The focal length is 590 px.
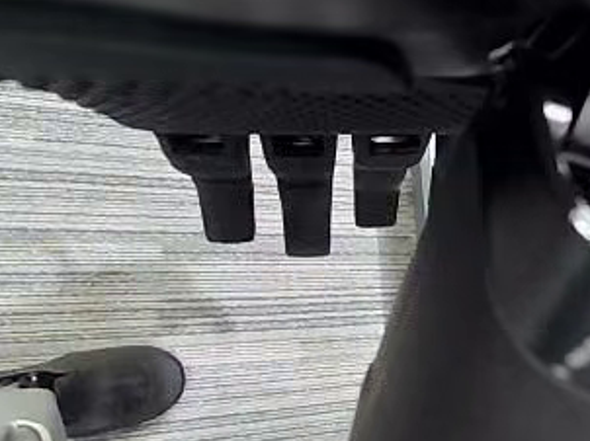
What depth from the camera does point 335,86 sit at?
7.2 centimetres

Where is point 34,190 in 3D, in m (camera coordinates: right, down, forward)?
(-0.210, -0.026, 0.524)

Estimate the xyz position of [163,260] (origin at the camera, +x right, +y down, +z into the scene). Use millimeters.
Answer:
(-112, 34, 543)

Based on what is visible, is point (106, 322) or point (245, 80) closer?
point (245, 80)

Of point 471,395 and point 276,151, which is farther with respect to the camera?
point 276,151

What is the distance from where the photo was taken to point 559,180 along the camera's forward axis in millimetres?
60

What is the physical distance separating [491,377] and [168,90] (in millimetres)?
55

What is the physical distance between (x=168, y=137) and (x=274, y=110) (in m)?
0.03

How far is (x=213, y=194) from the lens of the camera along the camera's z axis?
0.507 feet

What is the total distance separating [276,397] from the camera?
562mm

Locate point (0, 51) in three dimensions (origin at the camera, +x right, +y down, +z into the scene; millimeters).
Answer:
(-29, -17, 65)

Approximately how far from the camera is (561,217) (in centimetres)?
5.8

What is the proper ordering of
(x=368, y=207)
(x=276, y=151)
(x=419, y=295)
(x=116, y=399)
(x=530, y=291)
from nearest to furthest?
(x=530, y=291) → (x=419, y=295) → (x=276, y=151) → (x=368, y=207) → (x=116, y=399)

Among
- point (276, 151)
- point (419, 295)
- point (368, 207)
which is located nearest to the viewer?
point (419, 295)

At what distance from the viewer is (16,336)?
513mm

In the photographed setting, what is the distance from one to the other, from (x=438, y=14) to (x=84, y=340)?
0.52 metres

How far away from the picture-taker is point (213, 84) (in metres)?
0.08

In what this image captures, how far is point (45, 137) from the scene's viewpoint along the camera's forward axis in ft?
1.74

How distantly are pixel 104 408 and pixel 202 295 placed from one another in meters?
0.12

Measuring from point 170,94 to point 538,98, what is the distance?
47mm

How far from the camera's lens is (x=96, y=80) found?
0.243ft

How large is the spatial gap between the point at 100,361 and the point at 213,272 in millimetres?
114
